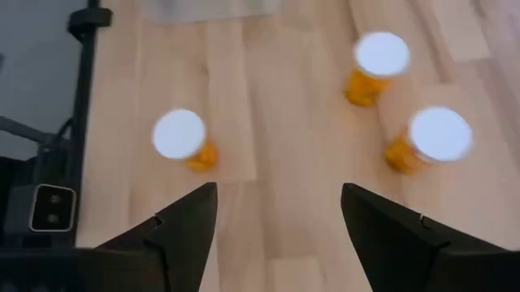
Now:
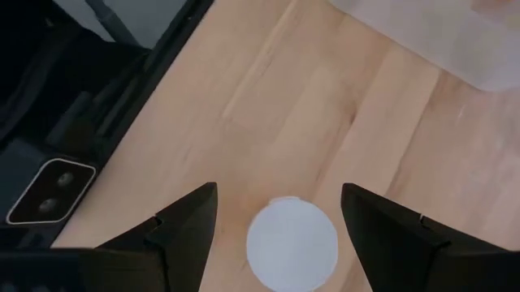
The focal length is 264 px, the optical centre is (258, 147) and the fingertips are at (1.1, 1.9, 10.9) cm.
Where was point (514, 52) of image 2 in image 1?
out of view
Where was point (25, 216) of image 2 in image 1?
[42, 226]
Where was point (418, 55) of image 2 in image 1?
[223, 19]
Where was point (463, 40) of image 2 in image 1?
out of view
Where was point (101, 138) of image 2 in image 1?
[70, 176]
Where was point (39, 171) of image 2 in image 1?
[34, 195]
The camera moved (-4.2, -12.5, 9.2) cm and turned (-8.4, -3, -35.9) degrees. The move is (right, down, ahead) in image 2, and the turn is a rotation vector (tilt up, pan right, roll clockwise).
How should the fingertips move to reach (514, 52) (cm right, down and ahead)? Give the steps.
Same point in image 1: out of view, so can't triangulate
Estimated depth ≈ 18.1 cm
Right of the camera ≈ 17.7 cm
Down from the camera ≈ -6.6 cm
From the fingertips = (right, down, depth) - fingertips = (17.7, -6.6, 18.1) - (1.1, 1.9, 10.9) = (16.6, -8.5, 7.2) cm
Between the fingers? no
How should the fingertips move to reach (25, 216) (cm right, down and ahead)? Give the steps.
Same point in image 1: (42, 226)
Lens distortion: small
Corrected for the turn = (42, 226) rotated by (8.4, 3, 35.9) degrees = (69, 55)
Disparity in y = 55 - 216 = -161 px
Pixels from centre = 55 - 147 = -92 px
Depth = (focal length * move down - pixels from centre * move ahead) / disparity = (264 * (-12.5) - (-92) * 9.2) / (-161) = (-3300 - (-846.4)) / (-161) = -2453.6 / (-161) = 15.2 cm
Right of the camera ≈ -13.6 cm
Down from the camera ≈ 4.1 cm
From the fingertips = (right, down, depth) - fingertips = (-13.6, 4.1, 15.2) - (1.1, 1.9, 10.9) = (-14.7, 2.2, 4.3) cm
Between the fingers? no
